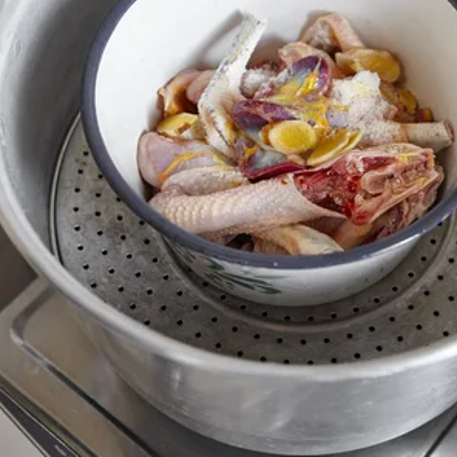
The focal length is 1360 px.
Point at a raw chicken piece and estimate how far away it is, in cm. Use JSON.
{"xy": [308, 193], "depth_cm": 74.0}
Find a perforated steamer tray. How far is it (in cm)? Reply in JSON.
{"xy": [324, 331], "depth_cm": 76.5}
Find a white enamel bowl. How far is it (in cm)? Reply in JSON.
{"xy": [289, 3], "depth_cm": 82.8}
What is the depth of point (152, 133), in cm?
78.6
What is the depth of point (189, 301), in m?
0.775
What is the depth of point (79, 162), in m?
0.829
